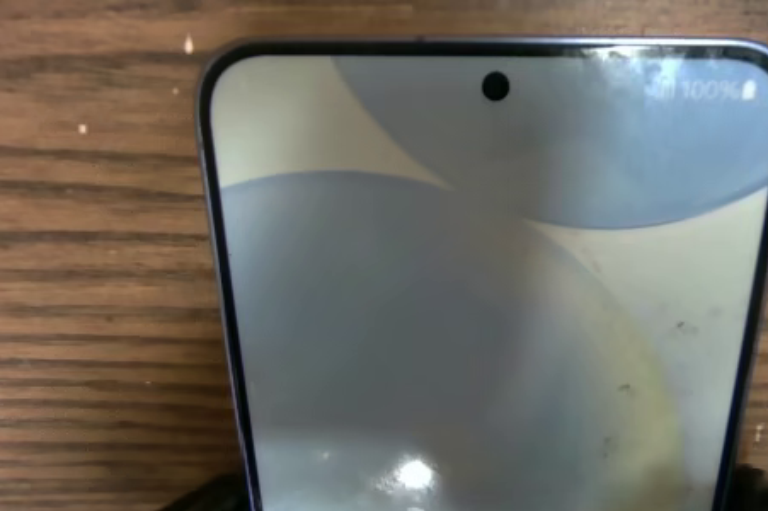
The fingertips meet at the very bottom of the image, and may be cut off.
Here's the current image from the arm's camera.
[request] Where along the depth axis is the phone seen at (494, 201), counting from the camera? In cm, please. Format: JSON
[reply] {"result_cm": 7.4}
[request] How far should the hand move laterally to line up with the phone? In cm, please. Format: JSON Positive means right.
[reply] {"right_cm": 0.4}
